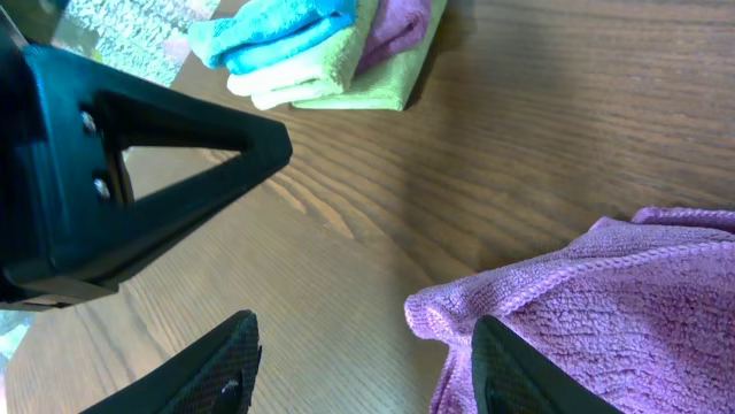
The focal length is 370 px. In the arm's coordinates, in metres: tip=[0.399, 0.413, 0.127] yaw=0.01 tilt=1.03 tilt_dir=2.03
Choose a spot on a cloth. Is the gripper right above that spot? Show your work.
Cloth: at (618, 304)
Spot straight below the gripper: (511, 365)
Offset right in the picture ≈ 0.053 m
Offset up in the picture ≈ 0.020 m
Picture right, in the arm's axes = (cos(yaw), sin(yaw)) = (cos(0.01), sin(0.01)) = (1.000, 0.010)
Picture up, in the arm's axes = (-sin(yaw), cos(yaw)) = (-0.010, 1.000)
Move = offset right · picture right + offset up · picture up = 0.053 · (1.000, 0.010) + 0.020 · (-0.010, 1.000) = (0.053, 0.021) m
New position = tip + move = (0.399, 0.413) + (0.053, 0.021) = (0.452, 0.434) m
Length of the move = √(0.053² + 0.021²) = 0.057 m
Lined up (within 0.02 m)? 0.057 ≥ 0.02, so no
